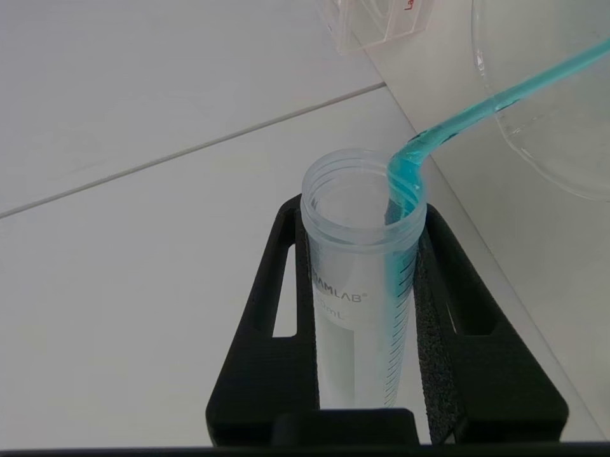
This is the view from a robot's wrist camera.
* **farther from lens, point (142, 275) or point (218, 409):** Point (142, 275).
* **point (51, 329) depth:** 0.344m.
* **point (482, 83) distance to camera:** 0.290m.
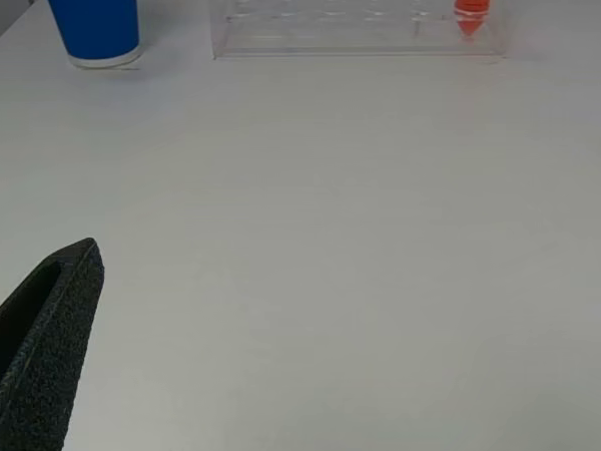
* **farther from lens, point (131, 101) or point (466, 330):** Point (131, 101).
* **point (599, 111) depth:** 0.457m.
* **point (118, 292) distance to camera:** 0.315m.
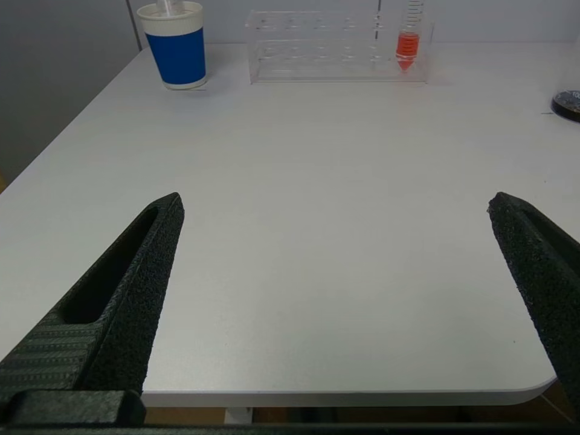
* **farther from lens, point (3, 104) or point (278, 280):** Point (3, 104).
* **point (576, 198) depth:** 0.322m.
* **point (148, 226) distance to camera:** 0.104m.
